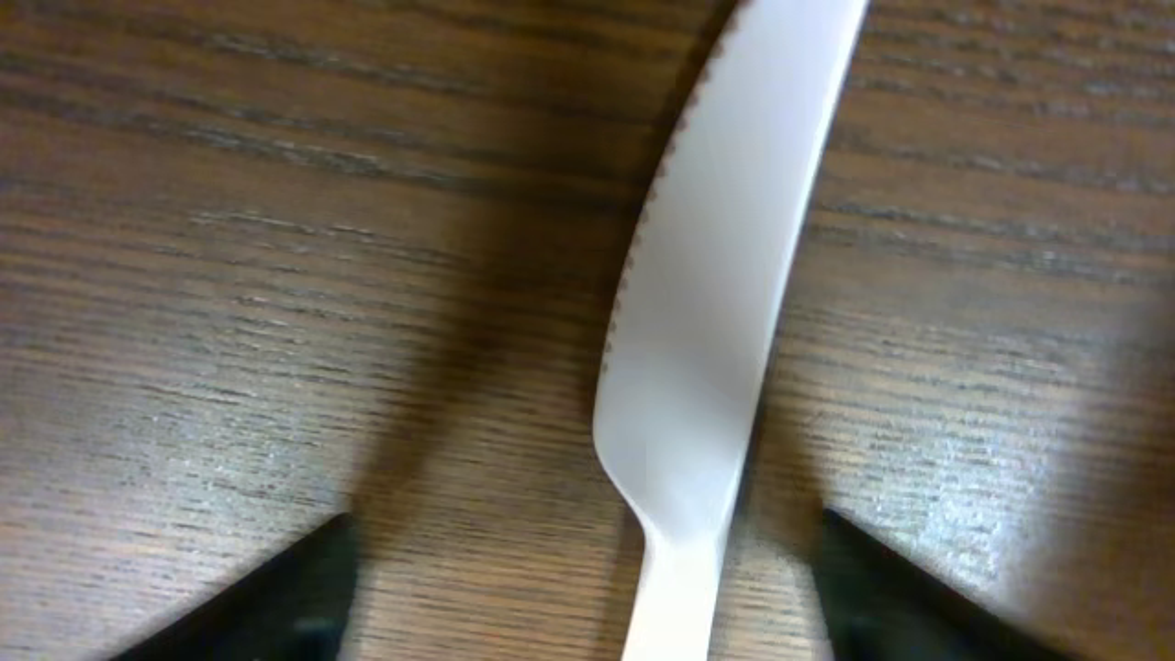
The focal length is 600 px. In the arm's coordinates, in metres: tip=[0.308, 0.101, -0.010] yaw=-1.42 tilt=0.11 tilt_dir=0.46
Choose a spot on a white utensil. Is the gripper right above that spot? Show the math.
White utensil: pixel (700, 296)
Spot straight below the gripper: (584, 536)
Error right in the image ≈ 0.016 m
Error up in the image ≈ 0.042 m
Image right, in the arm's axes = (cos(yaw), sin(yaw)) = (cos(-1.42), sin(-1.42)) = (0.150, -0.989)
Image up, in the arm's axes = (-sin(yaw), cos(yaw)) = (0.989, 0.150)
Move = error right · image right + error up · image up = 0.016 · (0.150, -0.989) + 0.042 · (0.989, 0.150) = (0.044, -0.010) m
Goal = tip + move = (0.308, 0.101) + (0.044, -0.010) = (0.352, 0.091) m
Length of the move = √(0.044² + (-0.010)²) = 0.045 m
Lined up (within 0.02 m)? 0.045 ≥ 0.02, so no
